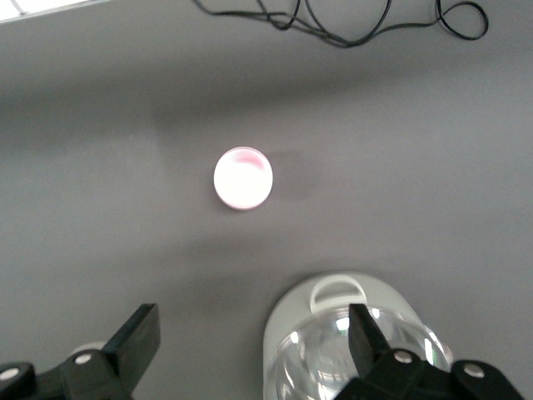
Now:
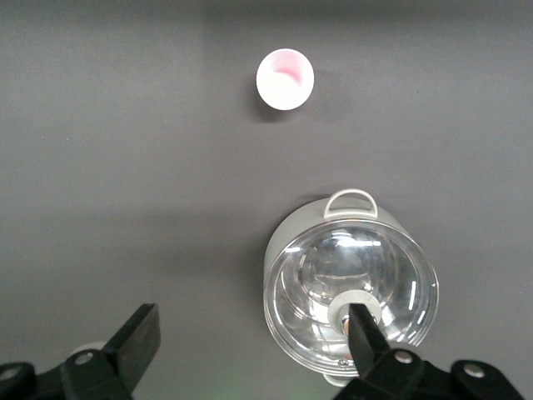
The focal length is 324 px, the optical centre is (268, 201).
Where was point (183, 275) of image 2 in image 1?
[184, 379]
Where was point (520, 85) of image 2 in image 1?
[484, 127]
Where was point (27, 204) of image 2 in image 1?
[13, 336]
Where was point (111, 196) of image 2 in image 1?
[96, 312]
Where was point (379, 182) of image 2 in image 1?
[365, 249]
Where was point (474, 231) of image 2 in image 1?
[477, 279]
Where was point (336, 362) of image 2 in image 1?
out of view
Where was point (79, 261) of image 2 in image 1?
hidden
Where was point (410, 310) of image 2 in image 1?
hidden
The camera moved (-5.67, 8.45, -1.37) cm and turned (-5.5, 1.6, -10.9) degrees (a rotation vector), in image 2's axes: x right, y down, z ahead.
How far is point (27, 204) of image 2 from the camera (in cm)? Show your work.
Same point in image 1: (13, 336)
Lens distortion: small
Without the rotation = (13, 336) rotated by (5.5, -1.6, 10.9) degrees = (-13, 253)
Disparity in y = 253 - 204 = 49 px
Pixels from centre = 253 - 201 = 52 px
Depth = (focal length * move down - pixels from centre * move ahead) / disparity = (324 * 8.45 - 52 * (-1.37)) / 49 = (2737.8 - (-71.24)) / 49 = 2809.04 / 49 = 57.3 cm
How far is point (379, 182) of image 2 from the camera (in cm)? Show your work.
Same point in image 1: (365, 249)
Lens distortion: small
Without the rotation = (365, 249) rotated by (5.5, -1.6, 10.9) degrees = (347, 234)
Disparity in y = 234 - 182 = 52 px
Pixels from centre = 234 - 201 = 33 px
Depth = (focal length * move down - pixels from centre * move ahead) / disparity = (324 * 8.45 - 33 * (-1.37)) / 52 = (2737.8 - (-45.21)) / 52 = 2783.01 / 52 = 53.5 cm
